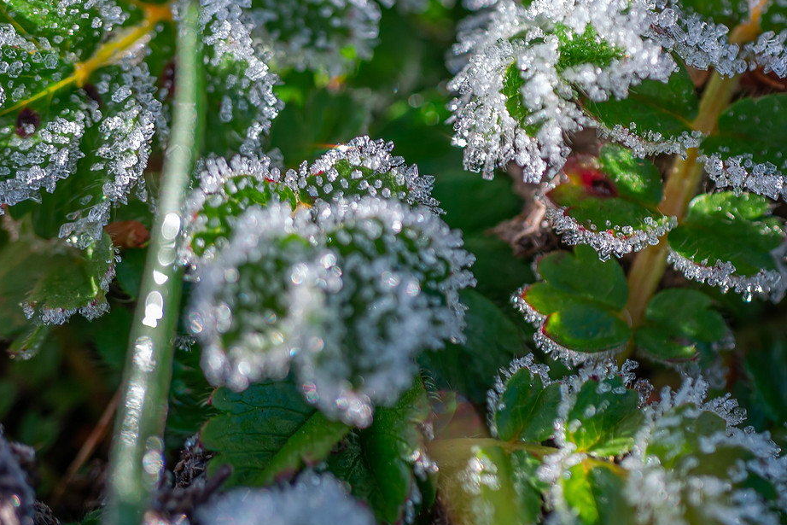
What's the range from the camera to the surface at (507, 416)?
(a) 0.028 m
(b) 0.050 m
b
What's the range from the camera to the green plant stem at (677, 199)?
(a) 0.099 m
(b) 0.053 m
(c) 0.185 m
b
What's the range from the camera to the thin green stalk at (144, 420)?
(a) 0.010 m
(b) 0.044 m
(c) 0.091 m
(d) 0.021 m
b
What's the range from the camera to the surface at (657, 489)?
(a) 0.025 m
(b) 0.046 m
b
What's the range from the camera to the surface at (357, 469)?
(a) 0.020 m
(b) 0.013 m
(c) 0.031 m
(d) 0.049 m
d
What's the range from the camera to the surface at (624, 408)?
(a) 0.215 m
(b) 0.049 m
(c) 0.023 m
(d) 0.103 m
b
